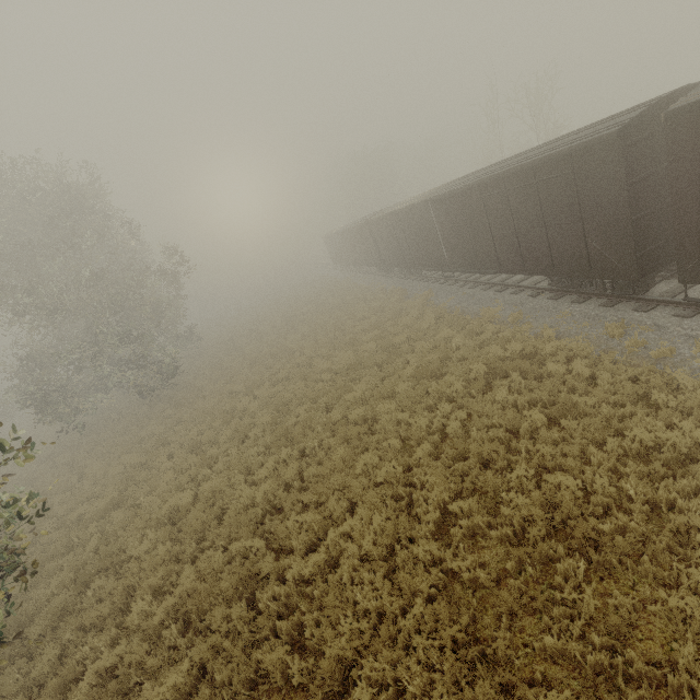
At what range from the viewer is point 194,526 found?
9.43m

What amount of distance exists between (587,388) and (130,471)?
16.4 meters

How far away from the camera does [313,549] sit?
7.81 m

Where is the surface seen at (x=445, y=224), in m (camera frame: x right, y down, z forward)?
(4.40, -5.75, 16.08)

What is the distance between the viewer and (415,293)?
21.3 m

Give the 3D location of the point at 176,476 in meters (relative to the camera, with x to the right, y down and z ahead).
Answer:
(-6.38, 4.65, 12.88)

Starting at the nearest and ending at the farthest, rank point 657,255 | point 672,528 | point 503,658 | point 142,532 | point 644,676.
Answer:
1. point 644,676
2. point 503,658
3. point 672,528
4. point 657,255
5. point 142,532

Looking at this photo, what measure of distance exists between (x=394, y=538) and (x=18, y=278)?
23105 millimetres

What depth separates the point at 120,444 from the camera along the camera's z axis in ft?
59.5

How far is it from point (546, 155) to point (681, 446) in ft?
26.0

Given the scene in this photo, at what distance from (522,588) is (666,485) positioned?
2905mm

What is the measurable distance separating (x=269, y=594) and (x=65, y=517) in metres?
11.4

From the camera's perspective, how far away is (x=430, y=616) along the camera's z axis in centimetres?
543

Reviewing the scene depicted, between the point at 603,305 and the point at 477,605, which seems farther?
the point at 603,305

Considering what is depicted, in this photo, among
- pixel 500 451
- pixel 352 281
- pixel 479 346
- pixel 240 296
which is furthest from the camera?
pixel 240 296

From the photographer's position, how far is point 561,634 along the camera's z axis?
4500mm

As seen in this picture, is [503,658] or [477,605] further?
[477,605]

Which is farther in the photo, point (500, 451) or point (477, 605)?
point (500, 451)

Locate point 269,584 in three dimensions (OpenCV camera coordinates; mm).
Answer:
(-1638, 4781, 7133)

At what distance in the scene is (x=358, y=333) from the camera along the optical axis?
65.7 ft

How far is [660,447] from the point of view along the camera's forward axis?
6559 millimetres
